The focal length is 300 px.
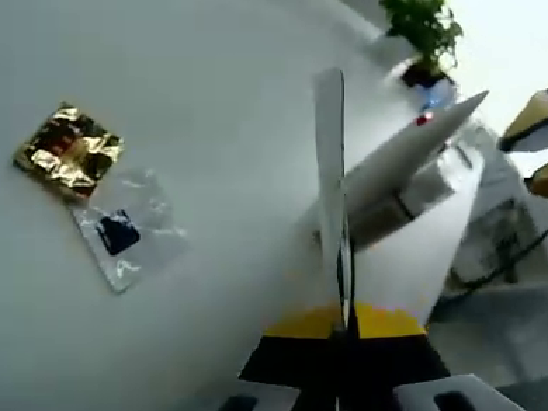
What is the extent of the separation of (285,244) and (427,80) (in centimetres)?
100.5

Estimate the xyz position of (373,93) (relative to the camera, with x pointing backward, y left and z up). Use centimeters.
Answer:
(-60.5, -21.6, 25.2)

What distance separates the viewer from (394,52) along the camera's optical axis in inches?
35.04

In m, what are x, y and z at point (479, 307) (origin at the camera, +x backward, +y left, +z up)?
(-0.287, -0.244, -0.135)

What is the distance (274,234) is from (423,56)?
1.032m

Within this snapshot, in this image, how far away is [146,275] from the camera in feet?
0.520

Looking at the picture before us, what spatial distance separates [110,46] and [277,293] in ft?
0.843

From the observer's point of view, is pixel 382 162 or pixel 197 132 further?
pixel 197 132

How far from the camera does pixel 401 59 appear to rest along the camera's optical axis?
0.900 metres

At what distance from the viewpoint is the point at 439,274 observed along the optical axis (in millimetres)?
356

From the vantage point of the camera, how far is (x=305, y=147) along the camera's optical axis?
0.323 meters

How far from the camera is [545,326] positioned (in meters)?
0.201

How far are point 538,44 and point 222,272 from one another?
2658 millimetres

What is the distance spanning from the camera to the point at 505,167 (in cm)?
161.8

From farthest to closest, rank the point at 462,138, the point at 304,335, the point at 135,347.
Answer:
the point at 462,138, the point at 135,347, the point at 304,335

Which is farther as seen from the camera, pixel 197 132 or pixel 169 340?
pixel 197 132

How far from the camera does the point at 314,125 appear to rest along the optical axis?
0.359 m

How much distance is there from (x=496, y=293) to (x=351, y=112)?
35.5 cm

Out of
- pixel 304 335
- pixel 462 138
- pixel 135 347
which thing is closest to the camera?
pixel 304 335

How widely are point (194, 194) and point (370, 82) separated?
0.599 m

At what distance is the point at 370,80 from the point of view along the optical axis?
0.653m

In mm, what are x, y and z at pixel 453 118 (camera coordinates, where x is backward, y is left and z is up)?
(-151, -107, 52)

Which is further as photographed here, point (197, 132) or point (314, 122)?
point (314, 122)
